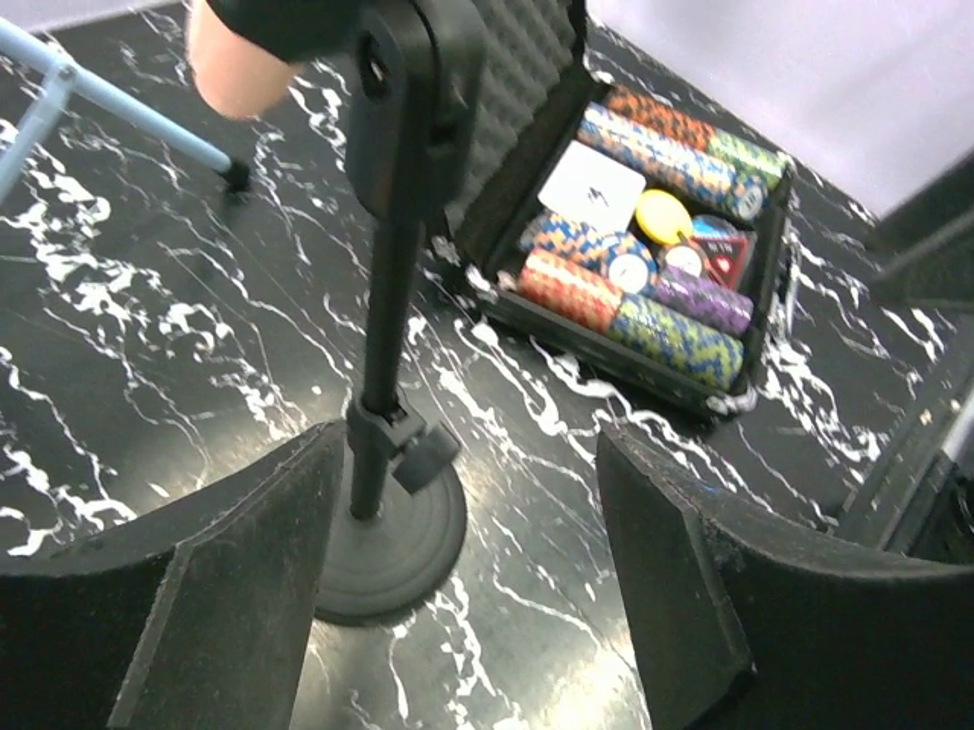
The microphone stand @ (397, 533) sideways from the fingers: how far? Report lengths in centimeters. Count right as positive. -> -4.0
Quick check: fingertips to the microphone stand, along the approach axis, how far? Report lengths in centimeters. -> 5.5
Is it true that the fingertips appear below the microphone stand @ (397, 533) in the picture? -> no
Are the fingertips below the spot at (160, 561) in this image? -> no
